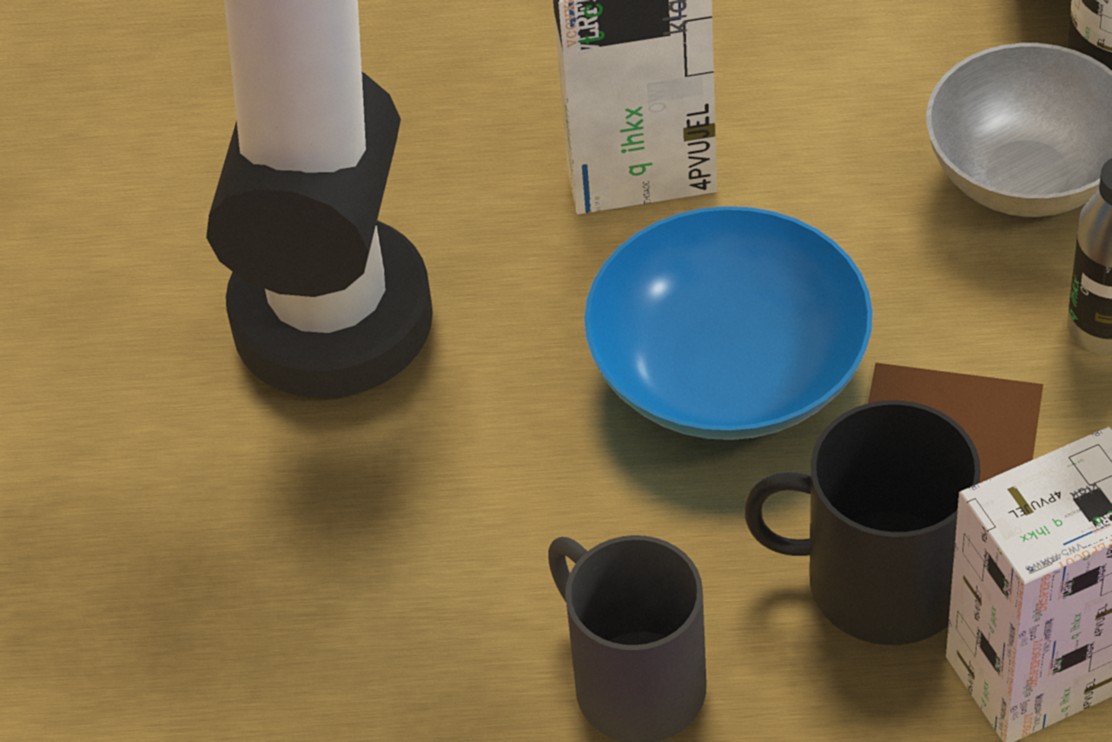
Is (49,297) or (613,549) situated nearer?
(613,549)

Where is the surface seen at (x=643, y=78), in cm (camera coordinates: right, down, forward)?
(5.3, -17.7, 176.2)

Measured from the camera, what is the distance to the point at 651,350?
1772 mm

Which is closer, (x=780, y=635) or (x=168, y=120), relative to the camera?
(x=780, y=635)

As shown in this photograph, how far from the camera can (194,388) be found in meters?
1.782

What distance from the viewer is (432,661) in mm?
1650

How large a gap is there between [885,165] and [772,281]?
0.423 feet

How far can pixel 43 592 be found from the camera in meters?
1.696

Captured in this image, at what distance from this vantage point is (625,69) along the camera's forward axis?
5.751ft

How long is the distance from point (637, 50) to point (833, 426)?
0.927ft

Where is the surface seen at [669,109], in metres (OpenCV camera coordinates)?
(0.070, -0.161, 1.786)

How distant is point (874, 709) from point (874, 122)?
44.1 cm

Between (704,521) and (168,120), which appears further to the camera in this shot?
(168,120)

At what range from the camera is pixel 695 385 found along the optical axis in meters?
1.755

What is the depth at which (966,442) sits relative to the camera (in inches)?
62.62

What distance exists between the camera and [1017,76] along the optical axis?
1.857 meters

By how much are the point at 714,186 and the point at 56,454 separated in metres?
0.445
